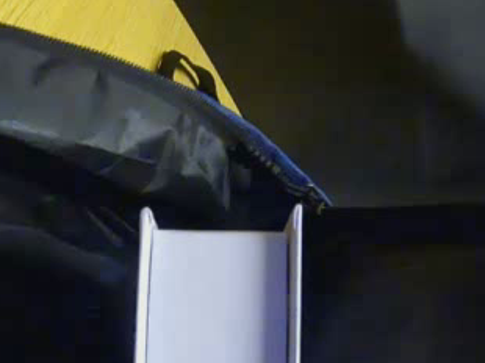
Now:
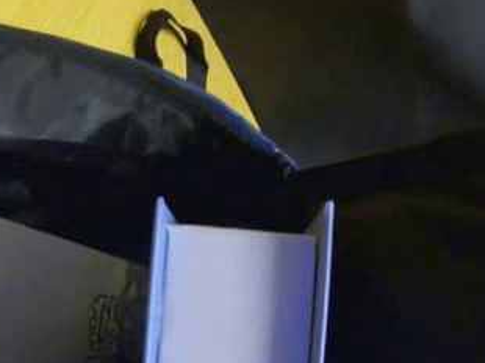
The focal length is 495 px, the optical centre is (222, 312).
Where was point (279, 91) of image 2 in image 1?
[292, 129]
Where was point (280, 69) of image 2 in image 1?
[289, 106]
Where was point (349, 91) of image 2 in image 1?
[355, 122]
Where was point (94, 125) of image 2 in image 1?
[135, 140]
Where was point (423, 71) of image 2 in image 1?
[422, 96]
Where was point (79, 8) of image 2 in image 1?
[101, 42]
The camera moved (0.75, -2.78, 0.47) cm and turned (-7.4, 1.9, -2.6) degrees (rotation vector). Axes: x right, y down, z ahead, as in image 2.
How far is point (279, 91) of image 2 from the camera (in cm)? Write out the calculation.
Match in image 1: (292, 129)
Lens distortion: too large to triangulate
Estimated depth ≈ 45.1 cm
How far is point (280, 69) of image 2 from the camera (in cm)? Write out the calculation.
Match in image 1: (289, 106)
Lens distortion: too large to triangulate
Estimated depth ≈ 41.9 cm
